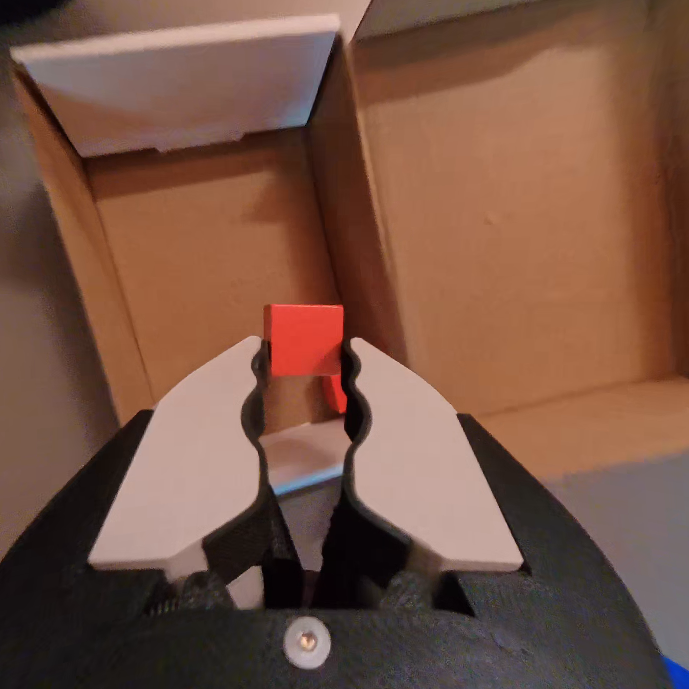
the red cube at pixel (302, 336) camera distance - 13.6 cm
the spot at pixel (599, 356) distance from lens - 16.2 cm
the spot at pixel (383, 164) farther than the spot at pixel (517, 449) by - 2.1 cm
